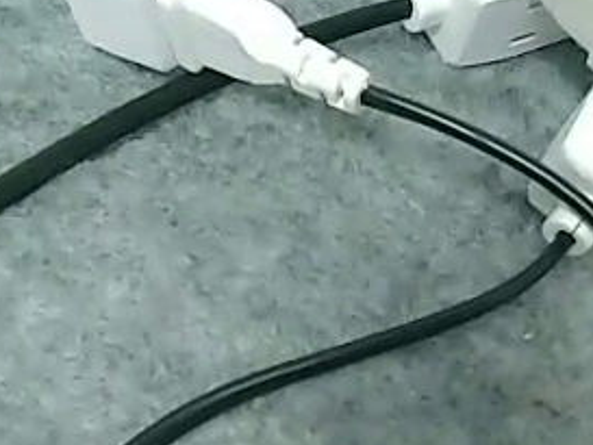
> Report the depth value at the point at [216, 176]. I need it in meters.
0.195 m
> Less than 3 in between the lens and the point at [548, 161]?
no
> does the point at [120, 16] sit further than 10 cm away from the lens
yes
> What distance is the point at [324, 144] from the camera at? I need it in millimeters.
204 mm
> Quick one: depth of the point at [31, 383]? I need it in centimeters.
16.7 cm
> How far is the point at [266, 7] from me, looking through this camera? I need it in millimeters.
182 mm
